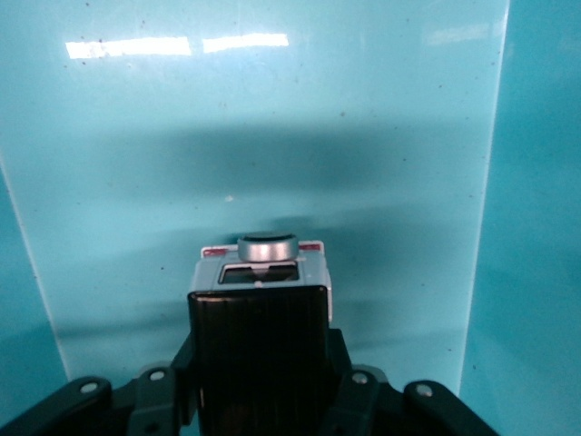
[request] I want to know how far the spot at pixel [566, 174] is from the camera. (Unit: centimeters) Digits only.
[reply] 13
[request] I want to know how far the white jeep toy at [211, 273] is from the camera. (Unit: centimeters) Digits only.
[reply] 13
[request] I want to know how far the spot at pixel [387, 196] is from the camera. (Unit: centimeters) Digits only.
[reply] 17
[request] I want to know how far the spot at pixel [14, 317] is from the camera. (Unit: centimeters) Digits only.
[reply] 15
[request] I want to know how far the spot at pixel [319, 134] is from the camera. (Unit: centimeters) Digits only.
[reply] 15
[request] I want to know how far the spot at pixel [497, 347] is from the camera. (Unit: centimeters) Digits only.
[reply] 18
